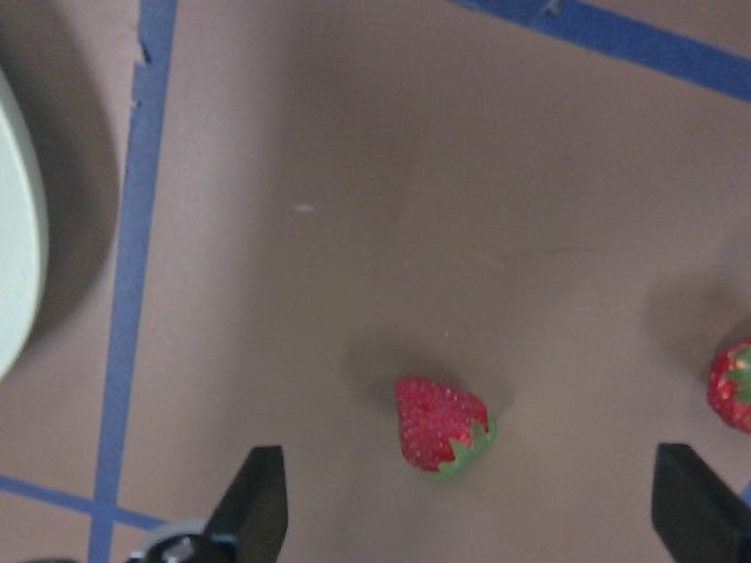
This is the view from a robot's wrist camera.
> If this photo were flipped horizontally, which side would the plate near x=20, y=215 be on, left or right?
Right
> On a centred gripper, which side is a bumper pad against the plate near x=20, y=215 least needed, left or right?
Right
